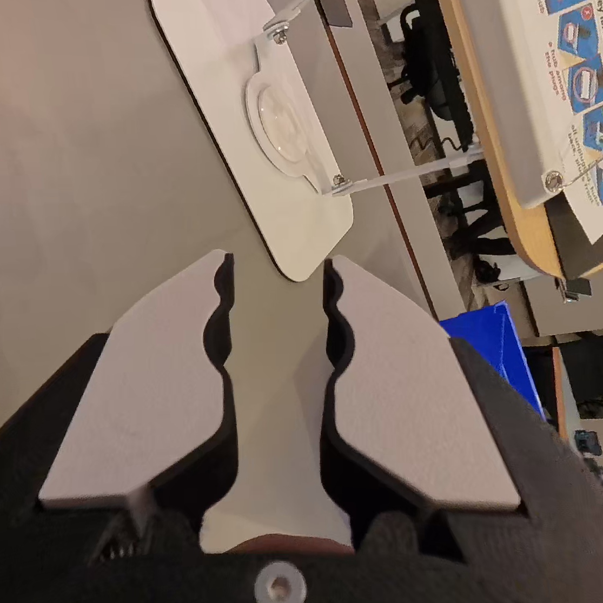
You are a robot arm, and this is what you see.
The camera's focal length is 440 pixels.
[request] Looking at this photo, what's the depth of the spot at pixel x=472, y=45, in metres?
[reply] 0.238 m
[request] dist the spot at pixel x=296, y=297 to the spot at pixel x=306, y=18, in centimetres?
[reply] 31.9 cm
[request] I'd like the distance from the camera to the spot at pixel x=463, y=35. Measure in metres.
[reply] 0.235 m
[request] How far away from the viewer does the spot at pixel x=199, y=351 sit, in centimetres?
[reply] 8.9 cm
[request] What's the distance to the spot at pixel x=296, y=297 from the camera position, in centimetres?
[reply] 33.4 cm
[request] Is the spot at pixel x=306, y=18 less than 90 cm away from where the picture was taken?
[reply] Yes
